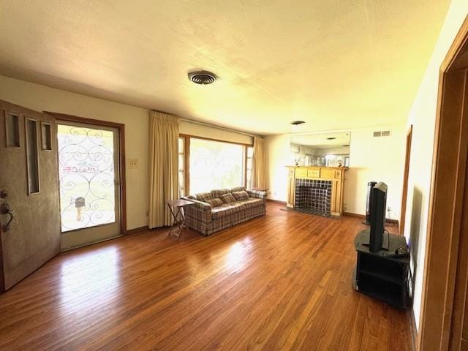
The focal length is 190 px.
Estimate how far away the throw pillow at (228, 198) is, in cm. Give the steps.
Edge pixels: (221, 200), (233, 197)
True size ≈ 30.2 cm
Apparent size = √((233 - 221)² + (200 - 197)²) = 12 px
Depth = focal length × true size / apparent size = 190 × 30.2 / 12 = 478.2 cm
